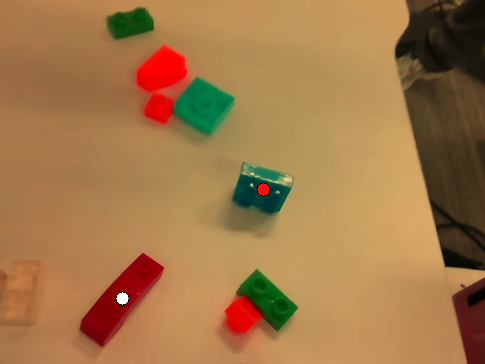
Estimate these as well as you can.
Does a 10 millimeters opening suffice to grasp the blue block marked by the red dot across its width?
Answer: nope
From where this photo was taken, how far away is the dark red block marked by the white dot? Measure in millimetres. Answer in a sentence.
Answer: It's about 239 millimeters away.
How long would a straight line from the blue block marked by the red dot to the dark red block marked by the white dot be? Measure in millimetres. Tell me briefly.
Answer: roughly 100 millimeters
